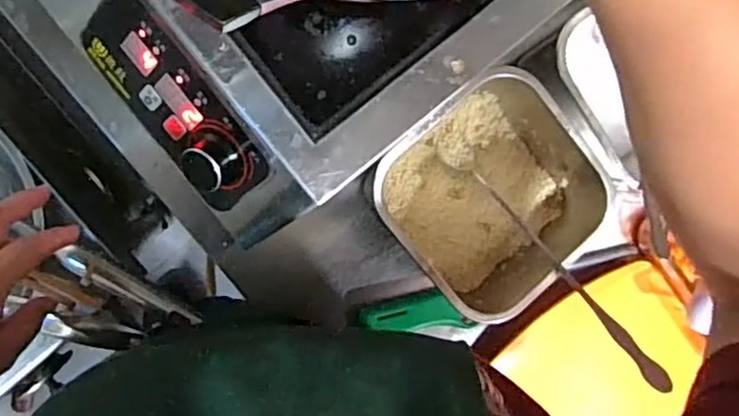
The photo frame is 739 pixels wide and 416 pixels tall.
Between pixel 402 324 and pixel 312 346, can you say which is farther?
pixel 402 324

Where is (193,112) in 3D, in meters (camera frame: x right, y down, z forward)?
(-0.122, -0.067, 0.438)

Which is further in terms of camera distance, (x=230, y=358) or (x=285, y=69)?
(x=285, y=69)

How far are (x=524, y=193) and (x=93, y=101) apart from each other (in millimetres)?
366

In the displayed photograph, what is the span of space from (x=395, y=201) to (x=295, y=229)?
9.1 cm

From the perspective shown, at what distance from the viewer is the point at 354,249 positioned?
0.57m

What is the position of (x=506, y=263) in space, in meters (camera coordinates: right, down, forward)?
(0.110, 0.045, 0.542)

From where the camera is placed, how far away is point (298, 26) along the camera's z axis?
1.400 feet

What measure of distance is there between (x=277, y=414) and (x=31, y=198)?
0.24 meters

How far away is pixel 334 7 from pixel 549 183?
0.784 ft

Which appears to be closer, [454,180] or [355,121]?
[355,121]

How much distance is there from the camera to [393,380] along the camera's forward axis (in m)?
0.31

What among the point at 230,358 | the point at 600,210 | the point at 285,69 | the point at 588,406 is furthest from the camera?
the point at 588,406

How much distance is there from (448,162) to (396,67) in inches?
4.93

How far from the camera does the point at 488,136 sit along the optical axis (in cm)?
55.2

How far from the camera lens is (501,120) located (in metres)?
0.55

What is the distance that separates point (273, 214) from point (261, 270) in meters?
0.11

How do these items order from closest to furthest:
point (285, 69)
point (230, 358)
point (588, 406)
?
point (230, 358) → point (285, 69) → point (588, 406)

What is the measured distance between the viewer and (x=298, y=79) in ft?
1.41

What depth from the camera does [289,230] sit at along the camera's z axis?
1.816ft

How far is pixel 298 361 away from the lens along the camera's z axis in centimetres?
31.0

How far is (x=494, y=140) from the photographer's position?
1.812 feet

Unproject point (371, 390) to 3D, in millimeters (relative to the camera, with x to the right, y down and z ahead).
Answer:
(0, 86, 304)
